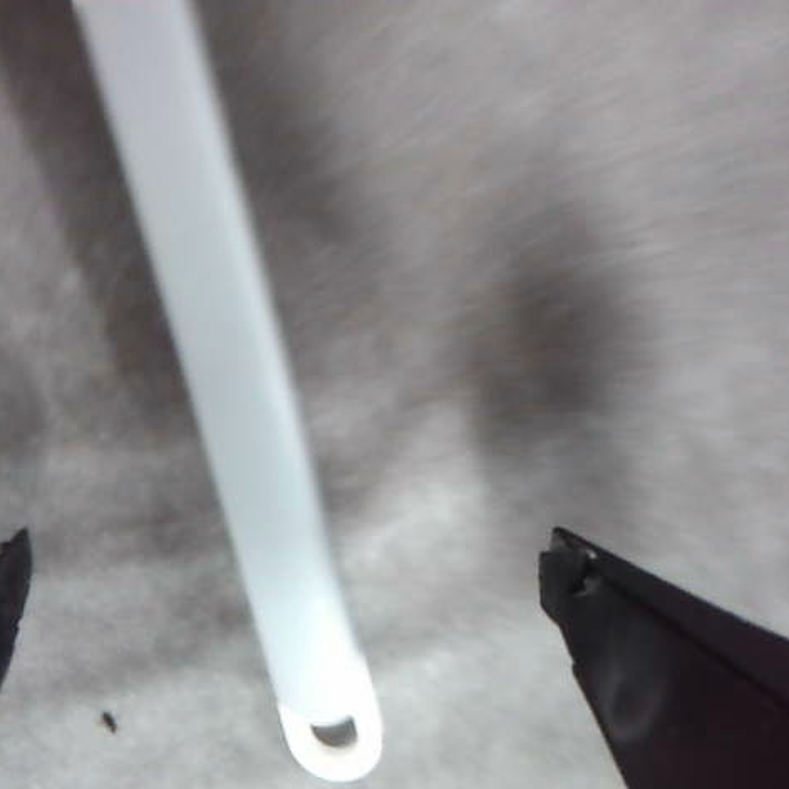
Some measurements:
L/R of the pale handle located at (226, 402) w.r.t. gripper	Left.
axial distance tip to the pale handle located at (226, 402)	23 mm.
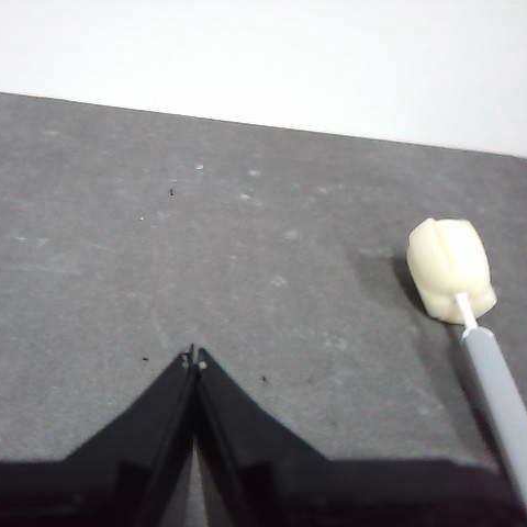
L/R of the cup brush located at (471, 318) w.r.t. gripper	Right.
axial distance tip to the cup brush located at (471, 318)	192 mm.
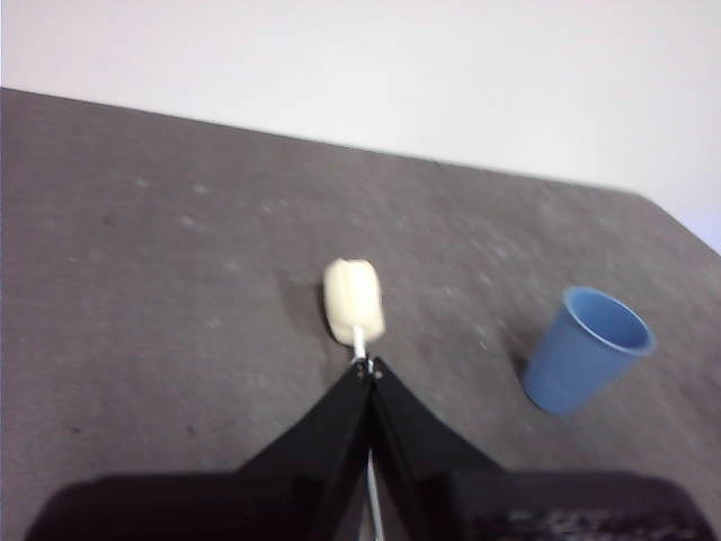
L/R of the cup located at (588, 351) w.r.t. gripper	Right.
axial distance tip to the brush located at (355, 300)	306 mm.
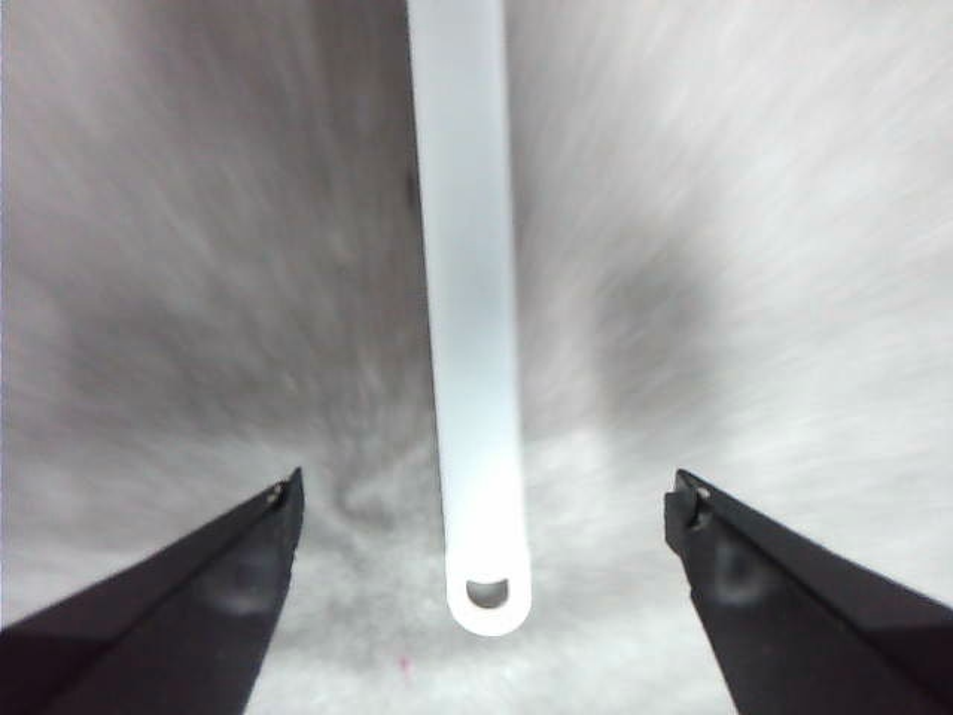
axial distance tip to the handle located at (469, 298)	32 mm.
